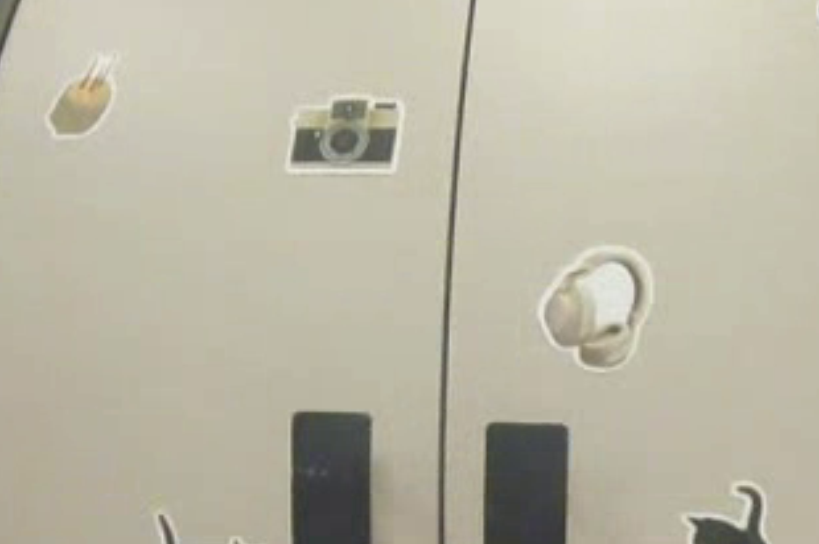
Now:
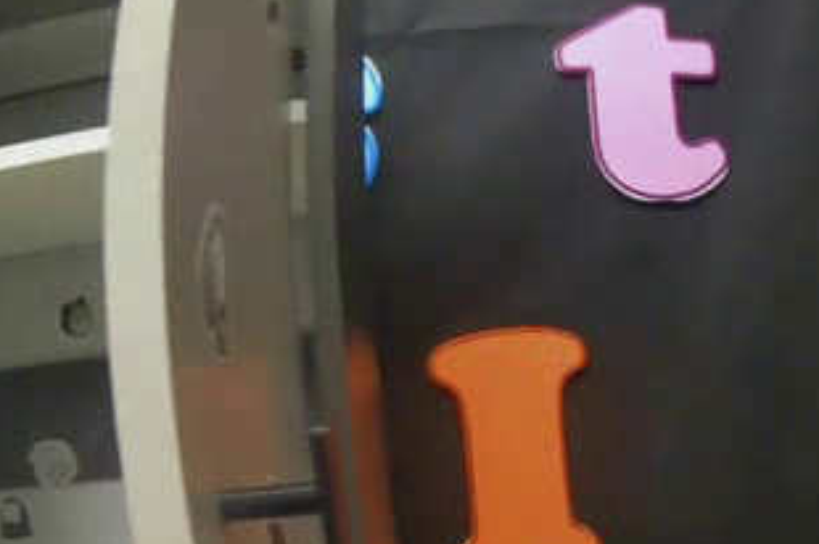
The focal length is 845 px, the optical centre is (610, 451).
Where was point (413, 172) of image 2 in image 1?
out of view
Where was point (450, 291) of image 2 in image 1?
out of view
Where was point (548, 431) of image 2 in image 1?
out of view
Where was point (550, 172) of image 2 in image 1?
out of view
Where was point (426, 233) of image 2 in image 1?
out of view
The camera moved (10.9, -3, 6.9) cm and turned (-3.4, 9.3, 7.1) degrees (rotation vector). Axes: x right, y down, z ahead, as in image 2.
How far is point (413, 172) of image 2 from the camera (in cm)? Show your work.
Match in image 1: out of view, so can't triangulate
Estimated depth ≈ 48.3 cm
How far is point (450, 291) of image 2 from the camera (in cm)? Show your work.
Match in image 1: out of view, so can't triangulate
Estimated depth ≈ 49.2 cm
